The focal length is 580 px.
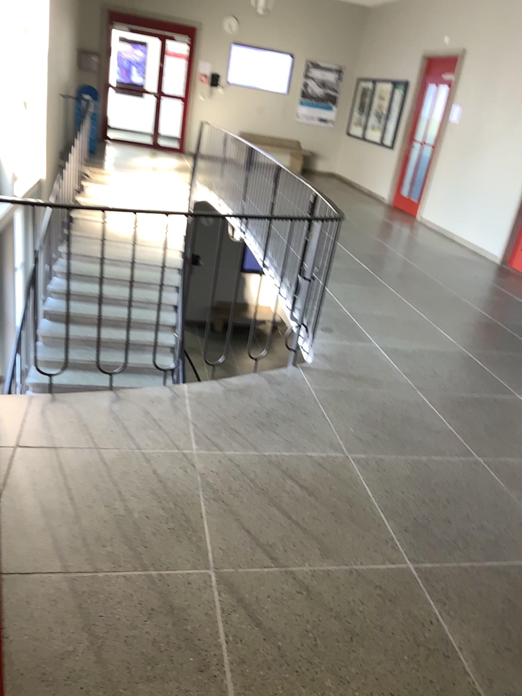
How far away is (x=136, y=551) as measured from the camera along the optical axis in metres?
1.95

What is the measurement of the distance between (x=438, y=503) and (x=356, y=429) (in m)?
0.59

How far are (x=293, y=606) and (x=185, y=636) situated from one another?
1.20 feet

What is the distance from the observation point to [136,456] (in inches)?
95.7

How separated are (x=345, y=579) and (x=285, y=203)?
3377 mm

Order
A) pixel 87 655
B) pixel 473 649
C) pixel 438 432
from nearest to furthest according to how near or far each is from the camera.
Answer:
1. pixel 87 655
2. pixel 473 649
3. pixel 438 432

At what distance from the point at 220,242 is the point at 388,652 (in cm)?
193

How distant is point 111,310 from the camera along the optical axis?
2.78 m

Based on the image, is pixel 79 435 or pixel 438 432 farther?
pixel 438 432

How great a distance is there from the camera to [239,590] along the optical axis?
1.88m

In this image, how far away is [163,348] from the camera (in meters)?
2.96

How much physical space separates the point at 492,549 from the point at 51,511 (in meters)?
1.68

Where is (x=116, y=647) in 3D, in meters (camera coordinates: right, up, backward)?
(-0.41, -0.84, -1.62)

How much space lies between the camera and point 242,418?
2859 millimetres

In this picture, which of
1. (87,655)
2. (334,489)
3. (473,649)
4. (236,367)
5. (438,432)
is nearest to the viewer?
(87,655)

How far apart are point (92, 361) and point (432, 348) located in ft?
8.07

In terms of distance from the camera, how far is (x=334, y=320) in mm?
4398

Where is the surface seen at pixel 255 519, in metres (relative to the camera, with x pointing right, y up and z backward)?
(-0.03, -0.66, -2.21)

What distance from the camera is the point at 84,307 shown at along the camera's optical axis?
2732mm

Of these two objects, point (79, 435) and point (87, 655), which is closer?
point (87, 655)

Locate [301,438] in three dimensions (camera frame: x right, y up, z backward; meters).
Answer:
(0.19, -0.44, -2.80)

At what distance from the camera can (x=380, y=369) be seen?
369cm
